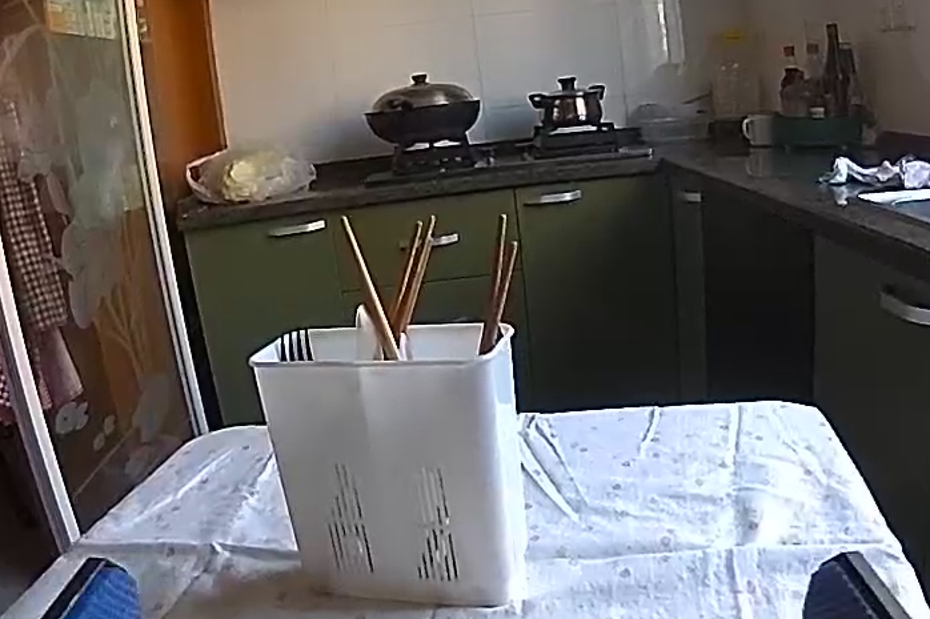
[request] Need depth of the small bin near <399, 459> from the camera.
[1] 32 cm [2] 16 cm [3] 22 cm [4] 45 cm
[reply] 4
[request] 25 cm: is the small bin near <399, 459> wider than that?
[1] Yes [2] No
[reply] 2
